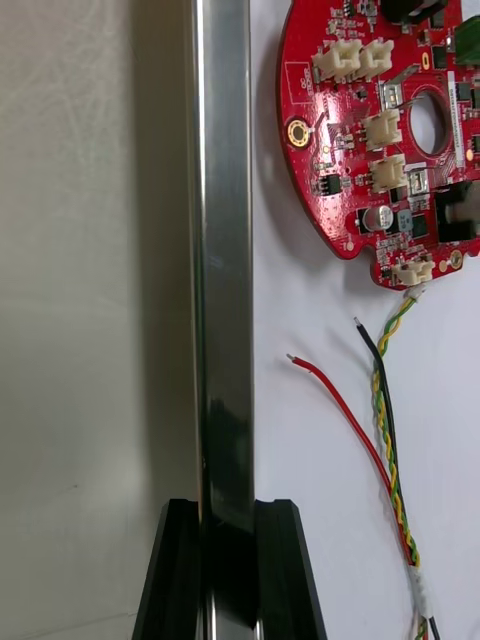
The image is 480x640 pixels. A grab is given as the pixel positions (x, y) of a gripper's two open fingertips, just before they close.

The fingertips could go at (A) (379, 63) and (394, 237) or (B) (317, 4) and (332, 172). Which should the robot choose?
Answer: A

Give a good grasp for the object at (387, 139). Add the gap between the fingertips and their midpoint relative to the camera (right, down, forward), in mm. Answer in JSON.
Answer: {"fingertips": [[367, 81], [397, 220]], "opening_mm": 42, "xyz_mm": [46, -50, 118]}

